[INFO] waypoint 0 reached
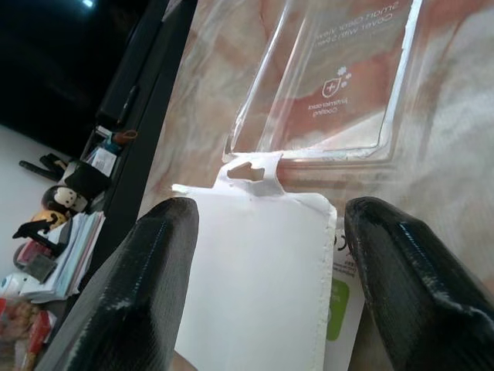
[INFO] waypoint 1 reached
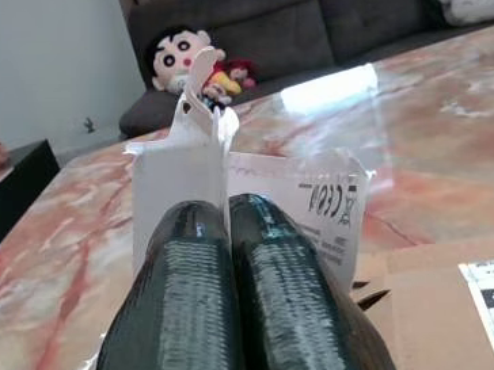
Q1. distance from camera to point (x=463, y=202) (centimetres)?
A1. 41.4

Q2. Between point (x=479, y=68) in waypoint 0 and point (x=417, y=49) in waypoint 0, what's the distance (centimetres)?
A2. 2.9

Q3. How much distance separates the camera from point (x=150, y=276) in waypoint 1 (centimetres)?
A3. 6.6

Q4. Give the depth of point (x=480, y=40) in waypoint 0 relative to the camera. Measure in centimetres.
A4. 11.5

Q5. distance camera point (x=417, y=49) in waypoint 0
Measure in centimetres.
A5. 13.2

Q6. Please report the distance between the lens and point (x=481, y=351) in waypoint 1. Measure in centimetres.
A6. 26.0

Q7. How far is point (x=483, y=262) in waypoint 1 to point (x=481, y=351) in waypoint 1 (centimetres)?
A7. 7.8

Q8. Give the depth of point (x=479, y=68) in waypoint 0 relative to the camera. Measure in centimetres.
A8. 11.1

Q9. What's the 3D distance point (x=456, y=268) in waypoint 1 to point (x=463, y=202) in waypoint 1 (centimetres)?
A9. 10.3

